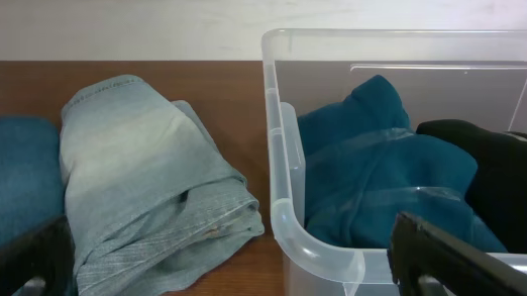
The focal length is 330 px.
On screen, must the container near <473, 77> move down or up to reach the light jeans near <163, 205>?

Down.

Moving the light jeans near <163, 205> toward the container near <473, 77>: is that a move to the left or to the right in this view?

Right.

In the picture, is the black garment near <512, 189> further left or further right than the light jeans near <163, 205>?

Right.

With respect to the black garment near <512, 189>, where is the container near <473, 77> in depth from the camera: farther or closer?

Farther.

